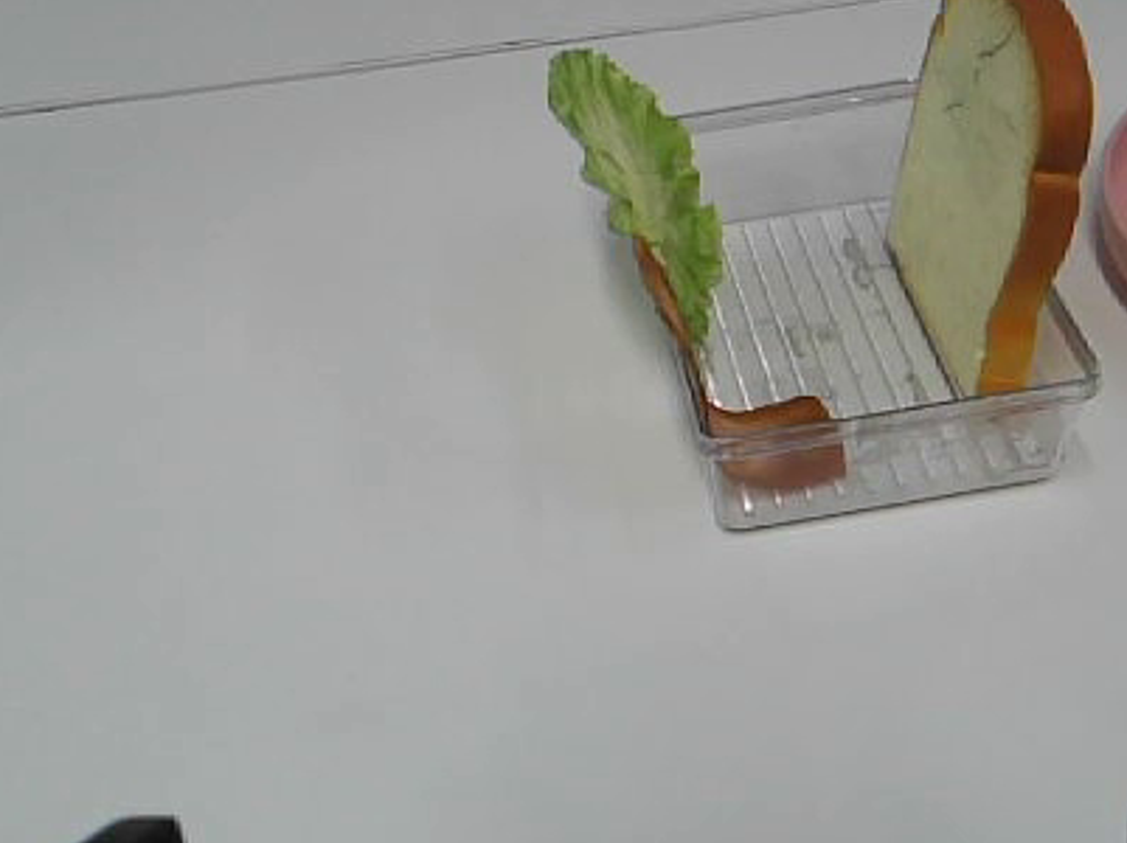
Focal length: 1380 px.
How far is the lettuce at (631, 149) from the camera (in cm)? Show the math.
True size ≈ 10.3 cm
Endpoints: (574, 51), (713, 289)
Size in the image = √((713 - 574)² + (289 - 51)²) = 276 px
Distance from the camera = focal length · true size / size in the image = 1380 · 10.3 / 276 = 51.5 cm
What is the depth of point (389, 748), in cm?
42.5
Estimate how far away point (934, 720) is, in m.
0.422
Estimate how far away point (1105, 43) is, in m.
0.670
